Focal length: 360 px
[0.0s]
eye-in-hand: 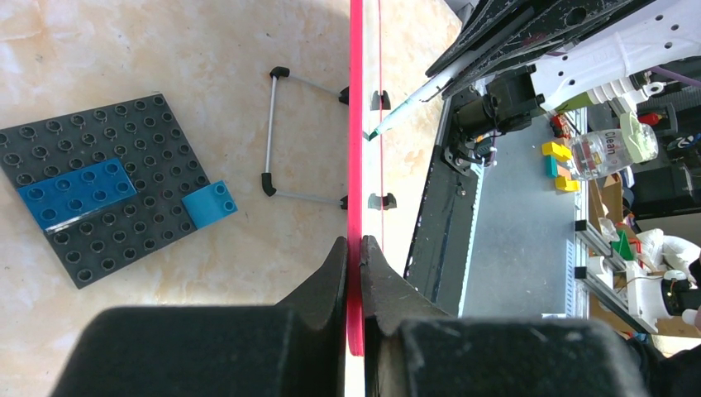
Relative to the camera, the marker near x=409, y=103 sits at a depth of 8.7 inches.
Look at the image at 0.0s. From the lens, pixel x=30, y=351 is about 9.8 inches away.
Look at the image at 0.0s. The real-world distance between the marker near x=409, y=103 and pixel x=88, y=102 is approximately 10.7 inches.
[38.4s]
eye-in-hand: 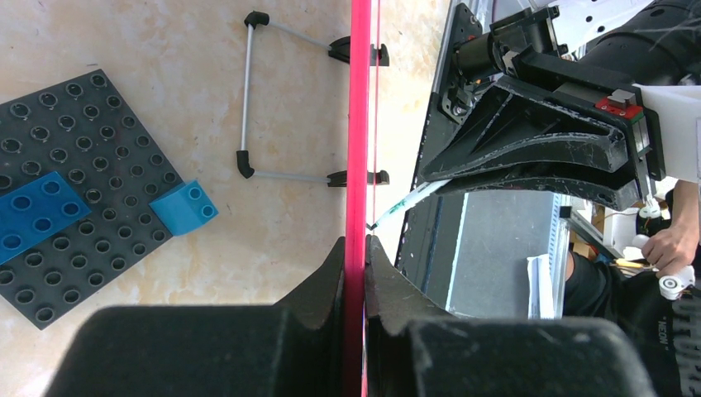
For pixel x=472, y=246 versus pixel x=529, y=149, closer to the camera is pixel x=529, y=149.
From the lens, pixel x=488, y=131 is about 9.2 inches away.
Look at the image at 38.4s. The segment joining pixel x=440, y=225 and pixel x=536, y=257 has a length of 13.0 inches.
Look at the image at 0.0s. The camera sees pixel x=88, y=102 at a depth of 11.8 inches.
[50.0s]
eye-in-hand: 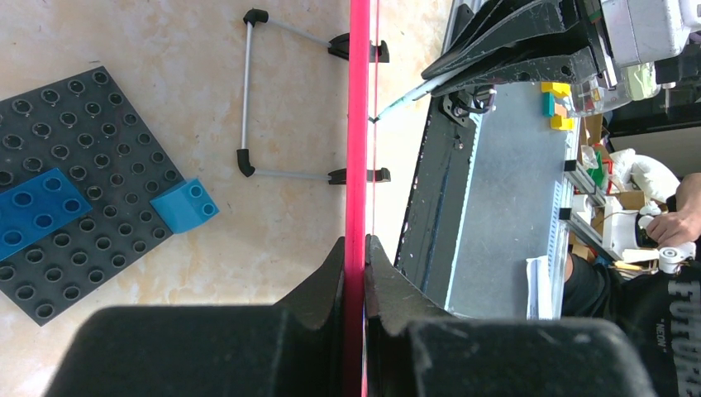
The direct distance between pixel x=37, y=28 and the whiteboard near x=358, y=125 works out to 10.5 inches.
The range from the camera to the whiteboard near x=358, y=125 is 4.1 inches.
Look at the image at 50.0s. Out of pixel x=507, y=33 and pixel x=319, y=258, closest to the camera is pixel x=507, y=33.
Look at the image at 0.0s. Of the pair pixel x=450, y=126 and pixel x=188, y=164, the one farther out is pixel x=450, y=126.
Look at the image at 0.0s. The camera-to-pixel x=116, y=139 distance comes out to 11.7 inches.
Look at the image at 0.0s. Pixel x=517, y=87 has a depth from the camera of 20.5 inches.
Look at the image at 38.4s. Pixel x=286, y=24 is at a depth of 14.4 inches.
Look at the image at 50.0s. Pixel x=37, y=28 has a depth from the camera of 9.3 inches.
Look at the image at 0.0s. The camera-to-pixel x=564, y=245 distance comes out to 32.1 inches.
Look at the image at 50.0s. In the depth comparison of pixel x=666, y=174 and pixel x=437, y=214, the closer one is pixel x=437, y=214.
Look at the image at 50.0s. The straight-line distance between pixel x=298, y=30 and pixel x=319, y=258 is 9.5 inches.
